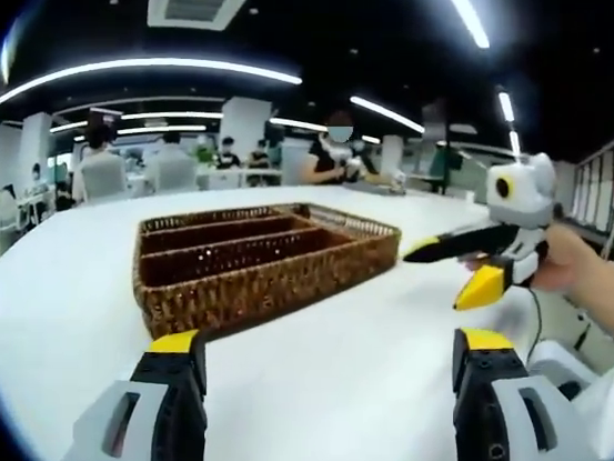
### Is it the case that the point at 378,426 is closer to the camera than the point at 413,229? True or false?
True

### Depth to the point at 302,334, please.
From the lens, the point at 302,334 is about 187 millimeters away.

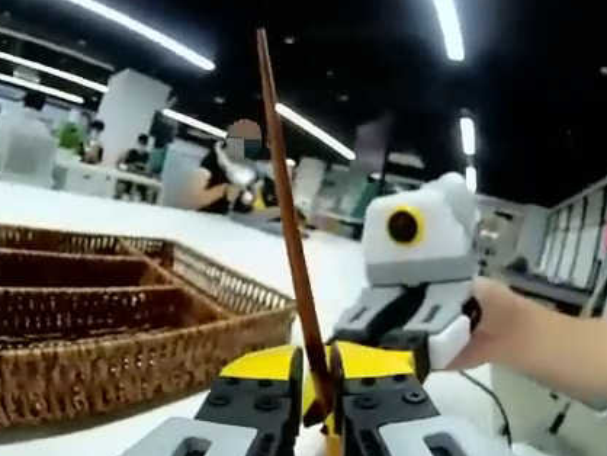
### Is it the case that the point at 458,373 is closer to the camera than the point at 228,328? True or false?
False

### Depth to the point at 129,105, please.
From the lens, the point at 129,105 is about 3144 millimeters away.

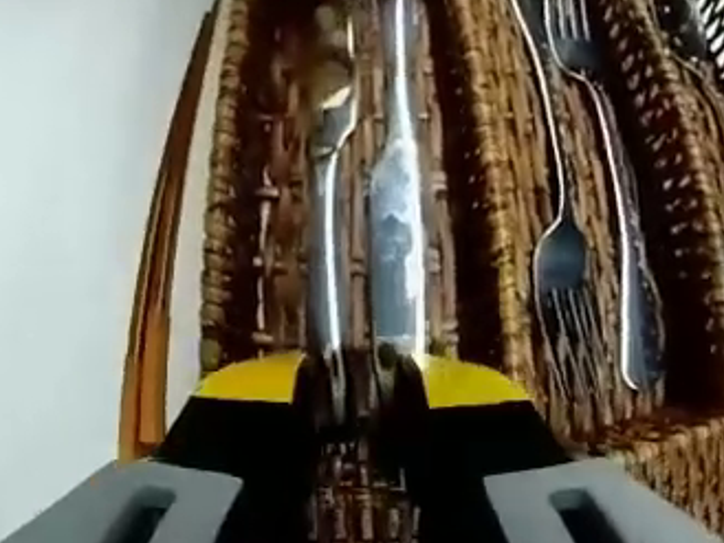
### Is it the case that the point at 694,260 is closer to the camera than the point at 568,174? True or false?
True

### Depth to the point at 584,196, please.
From the lens, the point at 584,196 is about 168 millimeters away.

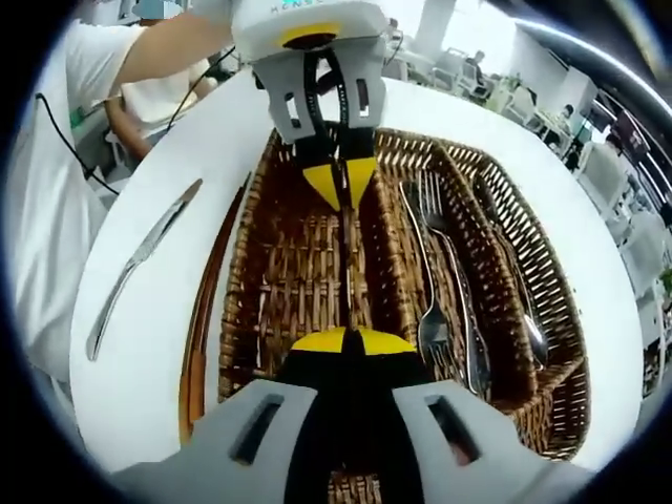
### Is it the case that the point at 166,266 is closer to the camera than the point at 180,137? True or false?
True

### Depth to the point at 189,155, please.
From the lens, the point at 189,155 is about 209 millimeters away.

